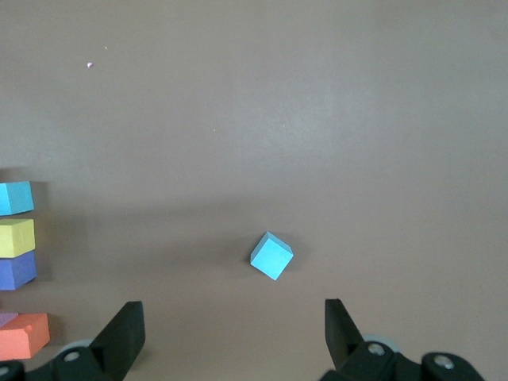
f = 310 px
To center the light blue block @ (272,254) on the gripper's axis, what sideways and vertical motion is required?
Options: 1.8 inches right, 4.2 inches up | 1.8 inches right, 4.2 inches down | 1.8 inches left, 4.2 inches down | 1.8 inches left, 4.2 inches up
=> 1.8 inches right, 4.2 inches down
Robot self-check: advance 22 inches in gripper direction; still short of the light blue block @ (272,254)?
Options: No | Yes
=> No
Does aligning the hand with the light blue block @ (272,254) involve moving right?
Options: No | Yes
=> Yes
